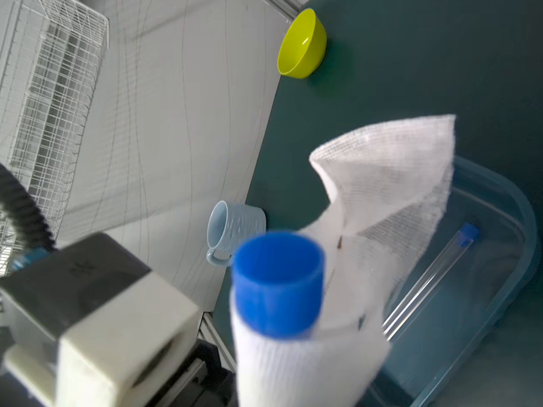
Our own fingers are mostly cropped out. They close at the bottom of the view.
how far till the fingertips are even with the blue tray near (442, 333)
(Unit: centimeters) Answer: It's 14 centimeters.
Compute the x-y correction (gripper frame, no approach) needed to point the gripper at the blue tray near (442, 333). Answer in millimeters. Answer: You'd move 142 millimeters right and 120 millimeters down.
